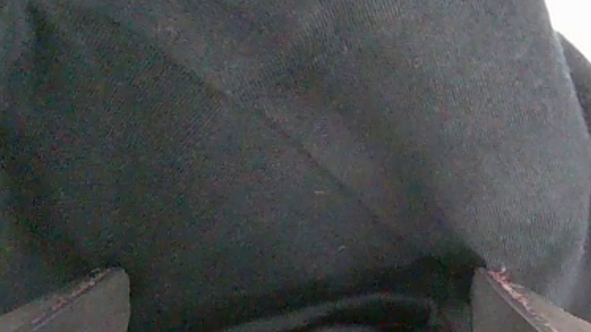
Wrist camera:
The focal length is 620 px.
How far sideways must you move the gripper to be aligned with the black cloth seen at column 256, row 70?

Left 0.7 cm.

How far must the end effector move forward until its tips are level with the black cloth?

1.7 cm.

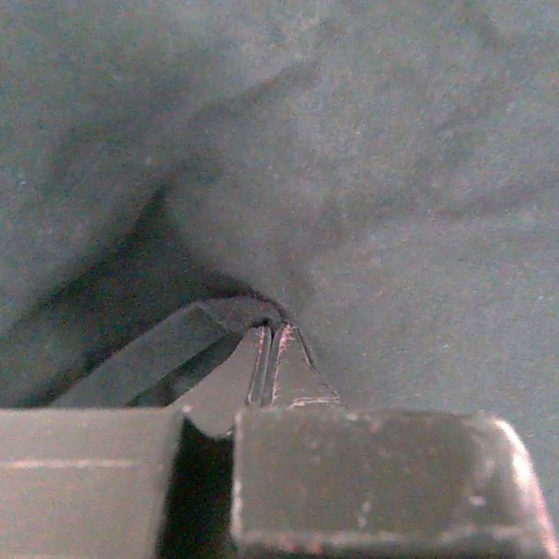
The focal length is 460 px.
How far sideways must you move the gripper to be aligned with the black cloth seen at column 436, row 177?
A: left 5.7 cm
B: right 5.7 cm

B

How far must the end effector move forward until its tips are level with the black cloth?
A: 5.2 cm
B: 7.3 cm
C: 10.3 cm
D: 3.7 cm

A

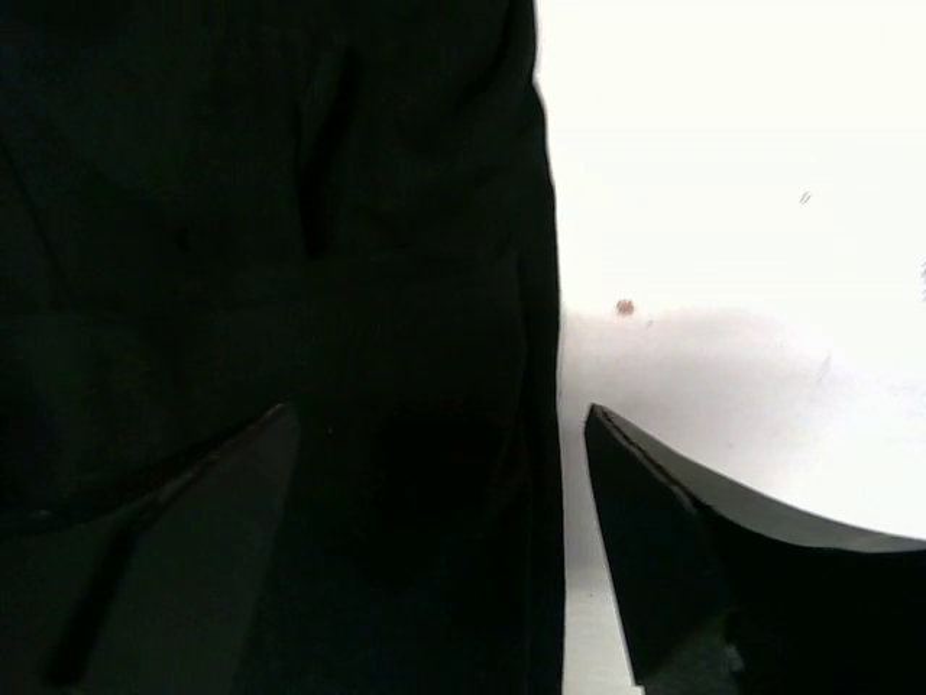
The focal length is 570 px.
How far sideways must you move the gripper to be aligned with the black cloth seen at column 275, row 201?
A: left 6.4 cm
B: right 6.4 cm

A

How far must the end effector move forward until its tips are level with the black cloth seen at column 275, row 201?
A: 9.5 cm
B: 14.0 cm

A

